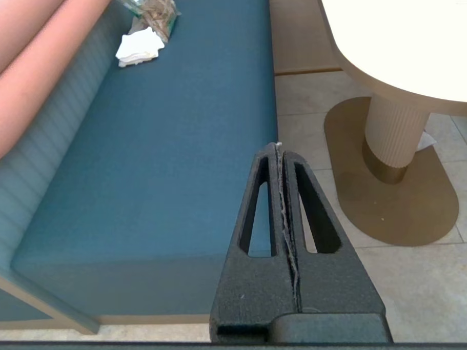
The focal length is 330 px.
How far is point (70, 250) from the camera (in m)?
0.610
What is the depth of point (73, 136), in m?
0.835
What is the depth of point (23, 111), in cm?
63.1
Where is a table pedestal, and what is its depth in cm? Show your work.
Location: (397, 198)
Edges: (372, 98), (409, 245)
Span in the image = √((409 - 372)² + (245 - 98)²) = 152 px
True span ≈ 48.0 cm
Distance = focal length × true span / span in the image = 330 × 48.0 / 152 = 104.2 cm
